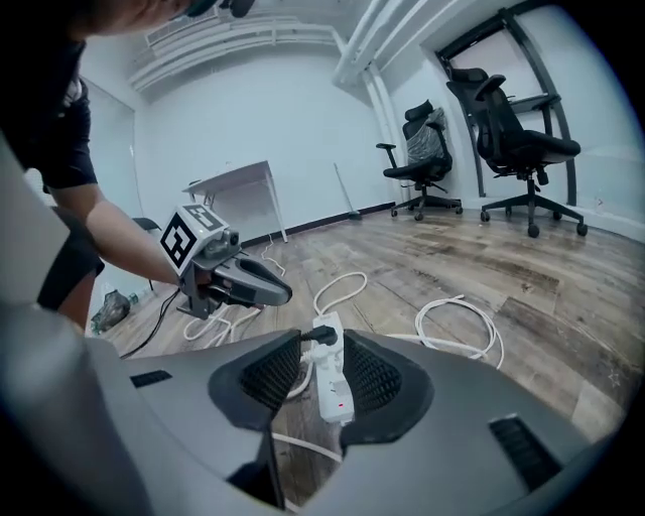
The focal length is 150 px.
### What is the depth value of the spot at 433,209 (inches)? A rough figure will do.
The depth is 58 inches.

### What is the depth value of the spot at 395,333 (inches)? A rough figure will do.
The depth is 11 inches.

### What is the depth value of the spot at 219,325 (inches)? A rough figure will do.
The depth is 16 inches.

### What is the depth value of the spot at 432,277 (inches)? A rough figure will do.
The depth is 16 inches.

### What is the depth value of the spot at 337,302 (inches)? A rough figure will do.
The depth is 16 inches.

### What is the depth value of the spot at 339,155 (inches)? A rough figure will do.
The depth is 73 inches.

